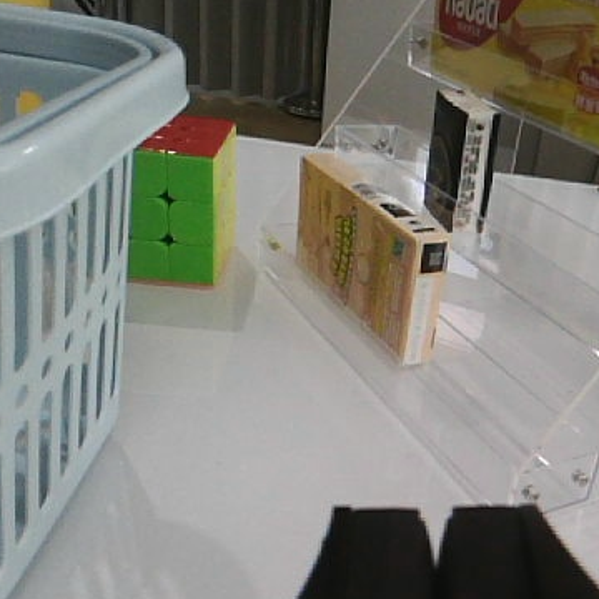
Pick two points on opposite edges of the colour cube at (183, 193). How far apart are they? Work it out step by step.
True span ≈ 11.8 cm
Endpoints: (179, 282), (188, 116)
Apparent span = √((188 − 179)² + (282 − 116)²) = 166 px
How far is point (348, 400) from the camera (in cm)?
46.3
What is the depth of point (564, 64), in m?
0.461
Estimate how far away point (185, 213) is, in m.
0.529
